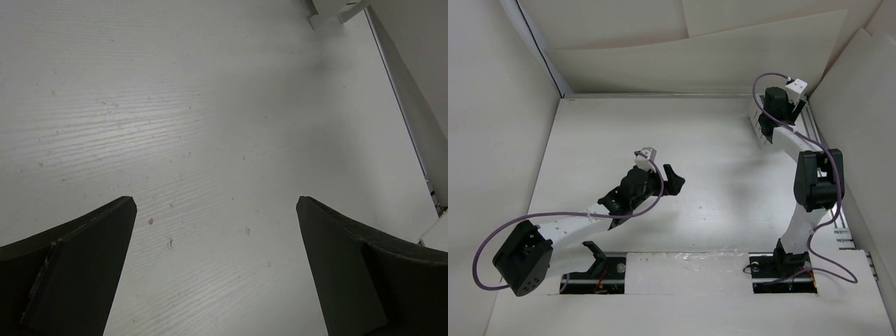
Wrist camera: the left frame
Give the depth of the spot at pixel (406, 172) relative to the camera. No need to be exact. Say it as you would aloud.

fifty-three centimetres

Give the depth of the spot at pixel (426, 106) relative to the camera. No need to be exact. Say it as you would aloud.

sixty-one centimetres

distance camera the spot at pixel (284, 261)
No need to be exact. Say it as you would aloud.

thirty-two centimetres

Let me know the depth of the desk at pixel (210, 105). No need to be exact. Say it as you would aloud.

thirty-one centimetres

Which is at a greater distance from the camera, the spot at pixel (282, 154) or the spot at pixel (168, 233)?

the spot at pixel (282, 154)

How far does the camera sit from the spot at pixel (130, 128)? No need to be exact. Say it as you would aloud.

twenty-five centimetres

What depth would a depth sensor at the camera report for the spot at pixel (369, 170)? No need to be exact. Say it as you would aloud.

forty-six centimetres

